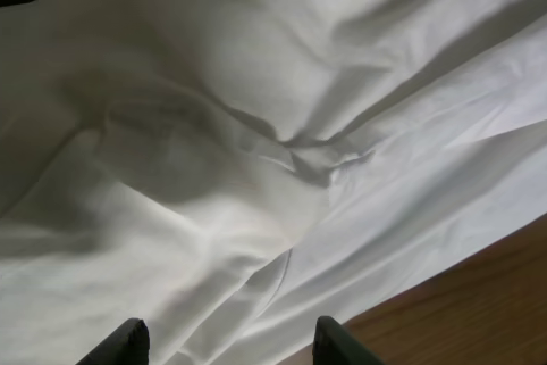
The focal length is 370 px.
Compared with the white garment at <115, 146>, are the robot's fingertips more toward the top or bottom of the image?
Bottom.
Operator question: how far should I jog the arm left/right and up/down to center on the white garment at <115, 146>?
41 mm to the left, 31 mm up.
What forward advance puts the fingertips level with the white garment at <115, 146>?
66 mm.
